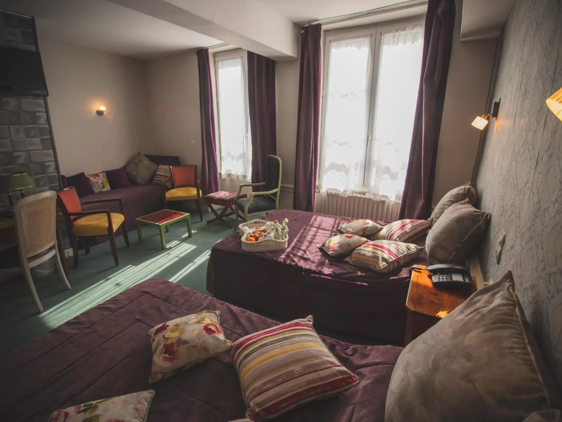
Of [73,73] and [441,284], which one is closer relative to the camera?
[441,284]

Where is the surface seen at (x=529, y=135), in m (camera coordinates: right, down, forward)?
(1.12, -0.34, 1.32)

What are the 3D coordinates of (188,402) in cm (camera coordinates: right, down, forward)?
(-36, 74, 112)

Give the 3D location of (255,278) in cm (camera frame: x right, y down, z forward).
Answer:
(-21, 55, 239)

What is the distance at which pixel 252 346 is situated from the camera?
1.26m

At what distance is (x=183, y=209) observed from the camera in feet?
17.9

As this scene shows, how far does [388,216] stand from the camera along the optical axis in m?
3.71

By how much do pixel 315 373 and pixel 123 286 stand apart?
2476 mm

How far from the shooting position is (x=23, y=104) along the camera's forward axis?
9.95 ft

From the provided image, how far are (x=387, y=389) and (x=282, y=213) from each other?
236 cm

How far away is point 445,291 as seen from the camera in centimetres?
156

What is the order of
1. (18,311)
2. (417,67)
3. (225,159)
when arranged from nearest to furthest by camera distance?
(18,311) < (417,67) < (225,159)

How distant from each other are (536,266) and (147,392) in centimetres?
148

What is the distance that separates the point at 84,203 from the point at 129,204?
74 centimetres

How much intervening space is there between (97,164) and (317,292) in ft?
14.6

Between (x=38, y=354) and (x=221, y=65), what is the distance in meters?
4.46

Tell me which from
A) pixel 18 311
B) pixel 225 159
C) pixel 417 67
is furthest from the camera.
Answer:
pixel 225 159

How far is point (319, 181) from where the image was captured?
13.5 feet

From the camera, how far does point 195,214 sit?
5229 mm

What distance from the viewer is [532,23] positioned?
1.50 meters

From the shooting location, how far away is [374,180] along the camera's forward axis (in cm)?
369

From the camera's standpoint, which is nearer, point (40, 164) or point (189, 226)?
point (40, 164)

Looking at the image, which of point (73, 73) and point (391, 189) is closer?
point (391, 189)
